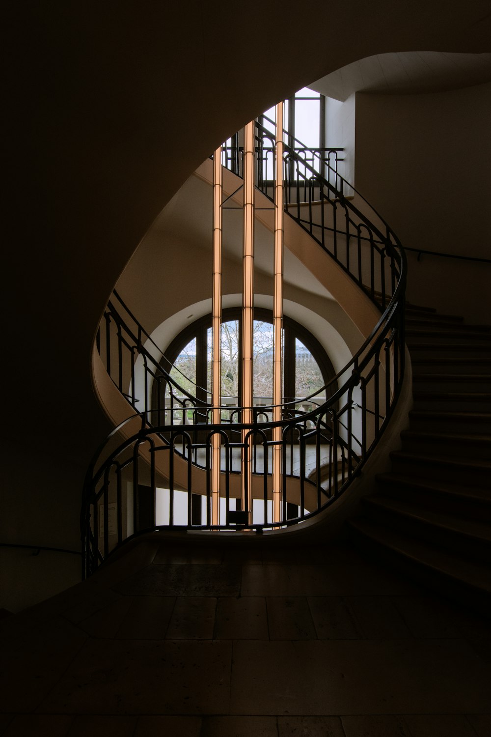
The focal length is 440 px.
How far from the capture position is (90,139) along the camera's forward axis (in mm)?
2160

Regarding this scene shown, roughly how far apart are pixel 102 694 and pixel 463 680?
4.73ft

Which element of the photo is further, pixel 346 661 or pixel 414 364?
pixel 414 364

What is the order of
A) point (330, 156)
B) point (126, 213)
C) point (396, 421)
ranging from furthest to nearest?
point (330, 156), point (396, 421), point (126, 213)

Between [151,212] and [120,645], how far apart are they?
2.33 meters

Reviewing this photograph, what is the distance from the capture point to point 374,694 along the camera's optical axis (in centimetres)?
170

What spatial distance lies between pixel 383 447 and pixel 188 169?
2.44 m

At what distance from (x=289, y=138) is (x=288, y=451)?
5.51 meters

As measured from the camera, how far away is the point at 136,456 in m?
3.27

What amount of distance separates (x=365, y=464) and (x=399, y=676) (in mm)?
1708

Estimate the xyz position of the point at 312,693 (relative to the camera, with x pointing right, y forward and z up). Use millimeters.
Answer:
(261, 1715, -1272)

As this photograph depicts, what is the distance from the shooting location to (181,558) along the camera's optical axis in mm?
3002

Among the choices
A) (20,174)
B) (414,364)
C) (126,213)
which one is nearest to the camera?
(20,174)

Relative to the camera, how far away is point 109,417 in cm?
464

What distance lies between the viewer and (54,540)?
650cm

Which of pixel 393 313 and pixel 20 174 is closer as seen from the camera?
pixel 20 174

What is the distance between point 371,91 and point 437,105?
42.1 inches

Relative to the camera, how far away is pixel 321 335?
8.95 metres

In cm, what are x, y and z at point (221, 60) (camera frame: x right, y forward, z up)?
(-11, 198, 139)

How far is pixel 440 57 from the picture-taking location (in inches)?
237

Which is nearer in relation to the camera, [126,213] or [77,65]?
[77,65]

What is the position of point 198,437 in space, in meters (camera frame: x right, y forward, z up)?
(-0.98, 9.00, -1.42)

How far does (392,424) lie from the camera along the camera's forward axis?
3566 millimetres
